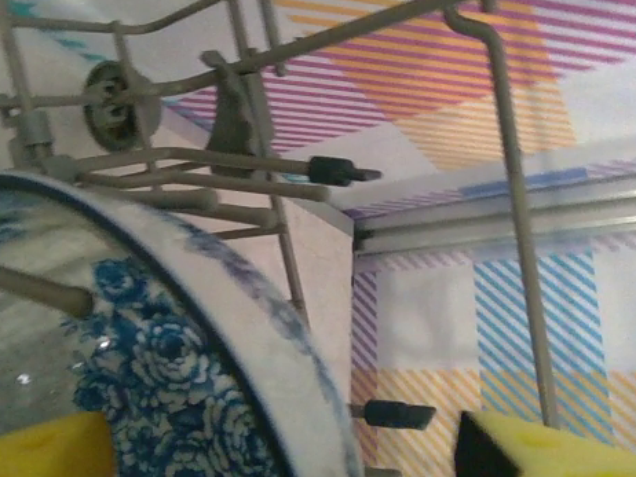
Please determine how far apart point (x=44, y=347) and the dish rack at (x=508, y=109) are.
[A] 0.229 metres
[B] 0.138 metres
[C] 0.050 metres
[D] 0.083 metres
B
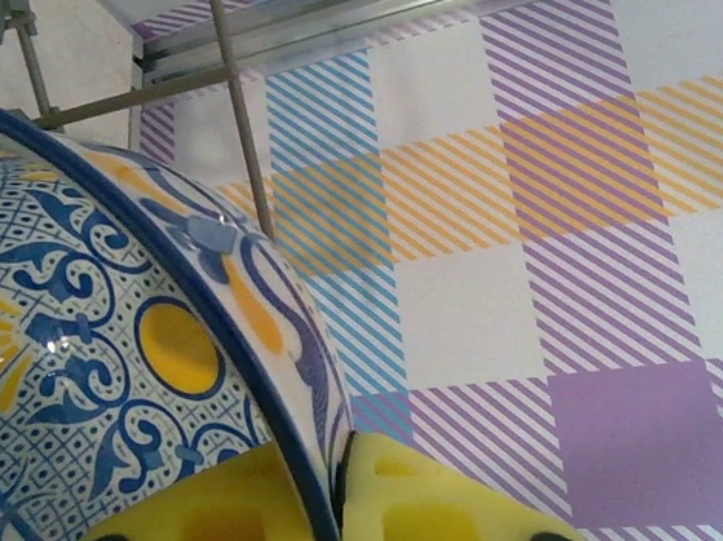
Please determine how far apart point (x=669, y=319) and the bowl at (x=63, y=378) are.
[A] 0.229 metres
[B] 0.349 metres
B
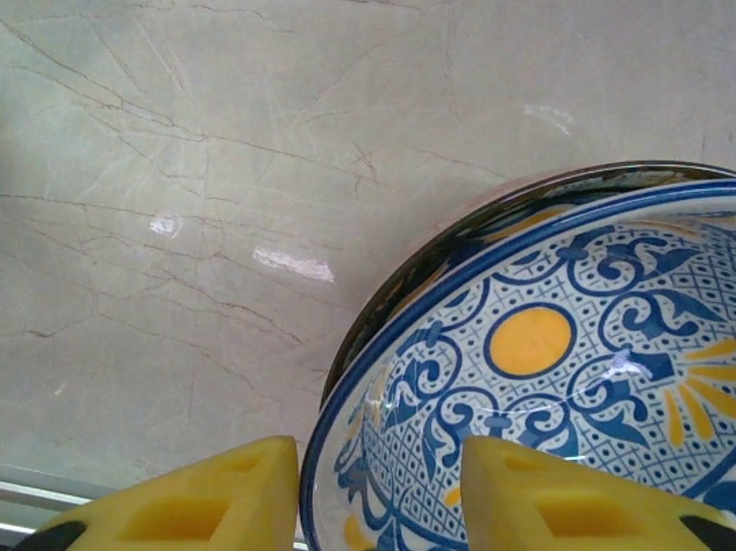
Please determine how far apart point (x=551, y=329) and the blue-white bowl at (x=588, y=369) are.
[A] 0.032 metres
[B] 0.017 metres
B
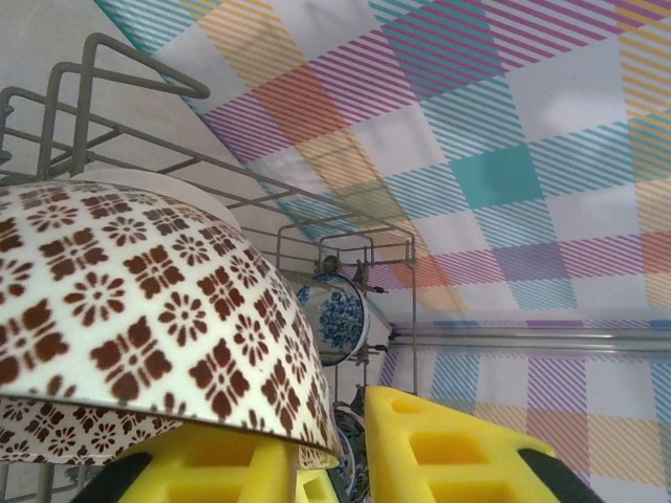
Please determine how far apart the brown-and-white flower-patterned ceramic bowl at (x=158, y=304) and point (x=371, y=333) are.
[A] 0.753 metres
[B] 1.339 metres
A
